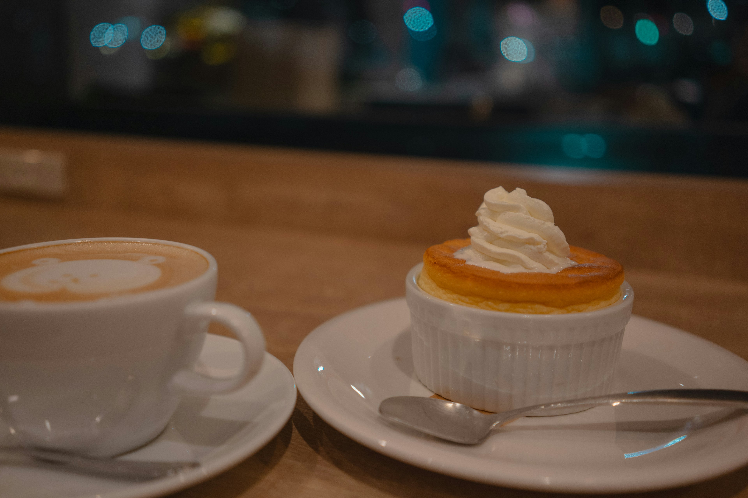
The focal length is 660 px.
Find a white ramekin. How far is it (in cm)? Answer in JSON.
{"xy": [513, 350], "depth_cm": 27.3}
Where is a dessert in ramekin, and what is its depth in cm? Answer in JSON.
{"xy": [515, 312], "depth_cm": 27.3}
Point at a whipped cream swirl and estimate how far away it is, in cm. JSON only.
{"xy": [516, 234], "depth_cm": 29.2}
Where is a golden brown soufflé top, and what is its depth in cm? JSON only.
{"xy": [520, 269], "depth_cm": 28.7}
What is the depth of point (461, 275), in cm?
28.1
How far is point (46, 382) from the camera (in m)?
0.214
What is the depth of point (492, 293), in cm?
27.4
